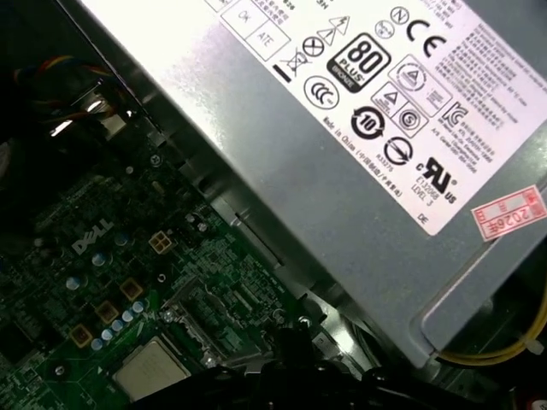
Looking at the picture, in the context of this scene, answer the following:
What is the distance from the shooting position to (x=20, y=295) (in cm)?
19.3

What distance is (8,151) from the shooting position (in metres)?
0.138

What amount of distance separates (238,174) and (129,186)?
0.161 meters

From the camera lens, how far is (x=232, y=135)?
6.6cm

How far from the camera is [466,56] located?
2.77 inches

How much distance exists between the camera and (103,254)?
0.648ft

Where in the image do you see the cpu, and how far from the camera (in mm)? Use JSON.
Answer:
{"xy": [152, 370], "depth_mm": 186}

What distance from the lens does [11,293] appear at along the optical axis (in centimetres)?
19.3

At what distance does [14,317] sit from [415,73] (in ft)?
0.766

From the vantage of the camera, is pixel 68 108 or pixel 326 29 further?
pixel 68 108

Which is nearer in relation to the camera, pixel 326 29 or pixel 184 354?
pixel 326 29

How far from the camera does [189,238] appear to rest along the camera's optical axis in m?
0.202

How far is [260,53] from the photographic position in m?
0.068

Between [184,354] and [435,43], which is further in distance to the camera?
[184,354]

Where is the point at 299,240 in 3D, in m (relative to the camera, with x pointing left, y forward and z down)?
(-0.005, 0.065, 0.006)

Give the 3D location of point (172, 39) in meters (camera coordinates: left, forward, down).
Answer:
(0.021, 0.068, -0.034)

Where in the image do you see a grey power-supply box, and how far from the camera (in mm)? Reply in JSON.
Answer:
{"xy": [342, 171], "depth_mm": 66}

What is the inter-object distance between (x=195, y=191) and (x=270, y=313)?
0.086 meters

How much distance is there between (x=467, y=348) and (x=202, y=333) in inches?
6.56
